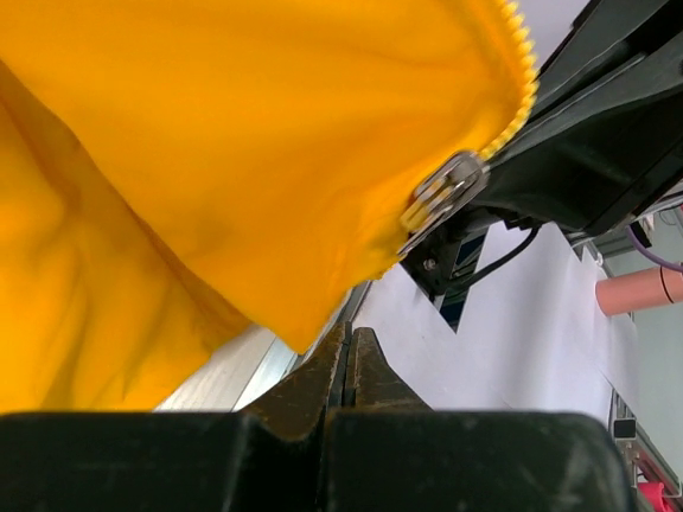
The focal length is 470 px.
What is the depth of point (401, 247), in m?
0.145
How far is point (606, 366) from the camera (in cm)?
75.4
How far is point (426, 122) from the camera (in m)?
0.136
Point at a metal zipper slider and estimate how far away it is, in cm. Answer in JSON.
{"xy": [441, 196], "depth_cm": 12.7}
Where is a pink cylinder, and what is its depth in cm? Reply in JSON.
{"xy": [645, 290], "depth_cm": 75.4}
